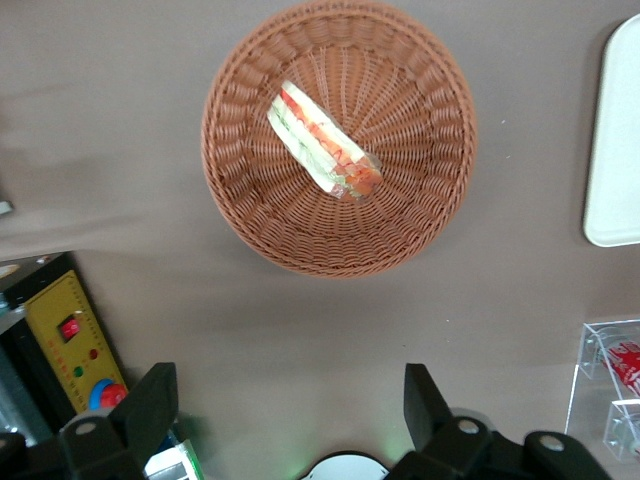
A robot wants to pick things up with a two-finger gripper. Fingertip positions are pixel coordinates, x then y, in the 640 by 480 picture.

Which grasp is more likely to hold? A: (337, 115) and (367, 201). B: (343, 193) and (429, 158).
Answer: A

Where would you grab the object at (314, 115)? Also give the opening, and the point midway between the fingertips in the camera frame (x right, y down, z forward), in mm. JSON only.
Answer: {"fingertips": [[298, 182], [355, 118]], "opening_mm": 81, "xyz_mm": [3, -89, 368]}

